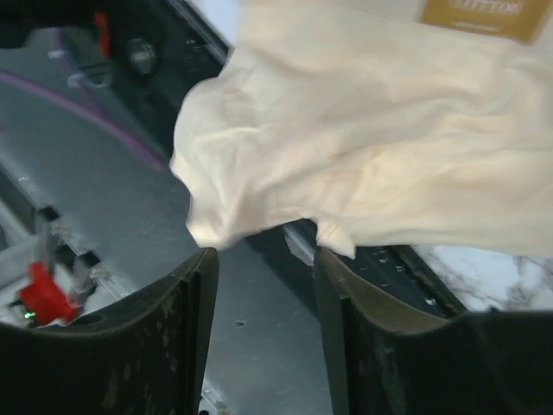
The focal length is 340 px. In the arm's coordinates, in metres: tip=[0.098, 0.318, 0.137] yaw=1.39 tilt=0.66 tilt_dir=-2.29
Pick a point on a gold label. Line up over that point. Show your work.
Gold label: at (515, 19)
Going straight down, the gripper lands at: (367, 159)
Gap right in the image ≈ 0.065 m
Gap up in the image ≈ 0.086 m
Image right, in the arm's axes = (cos(yaw), sin(yaw)) = (cos(1.39), sin(1.39)) = (0.180, 0.984)
Image up, in the arm's axes = (-sin(yaw), cos(yaw)) = (-0.984, 0.180)
Move = gap right × image right + gap up × image up = 0.065 × (0.180, 0.984) + 0.086 × (-0.984, 0.180) = (-0.073, 0.079) m
Target = tip + move = (0.098, 0.318) + (-0.073, 0.079) = (0.025, 0.397) m
Distance to move = √((-0.073)² + 0.079²) = 0.108 m
Already lined up (within 0.02 m)? 0.108 ≥ 0.02, so no
